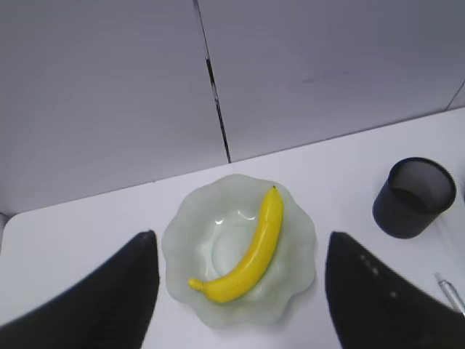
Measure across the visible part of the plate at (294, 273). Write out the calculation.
Real size ≈ 21.4 cm
Edges: (191, 308), (289, 192)
Apparent size = √((289 - 191)² + (308 - 192)²) = 152 px
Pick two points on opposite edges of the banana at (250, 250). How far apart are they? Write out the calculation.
Real size ≈ 15.9 cm
Edges: (207, 299), (282, 214)
Apparent size = √((282 - 207)² + (299 - 214)²) = 113 px
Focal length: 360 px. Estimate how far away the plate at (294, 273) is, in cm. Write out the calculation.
Distance from the camera = focal length · real size / apparent size = 360 · 21.4 / 152 = 50.7 cm
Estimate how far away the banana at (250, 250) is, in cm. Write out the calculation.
Distance from the camera = focal length · real size / apparent size = 360 · 15.9 / 113 = 50.7 cm
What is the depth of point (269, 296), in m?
0.500
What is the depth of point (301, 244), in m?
0.510
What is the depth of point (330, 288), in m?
0.114
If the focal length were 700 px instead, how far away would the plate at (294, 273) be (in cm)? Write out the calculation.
Distance from the camera = focal length · real size / apparent size = 700 · 21.4 / 152 = 98.6 cm
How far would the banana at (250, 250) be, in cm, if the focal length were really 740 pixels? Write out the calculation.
Distance from the camera = focal length · real size / apparent size = 740 · 15.9 / 113 = 104.1 cm
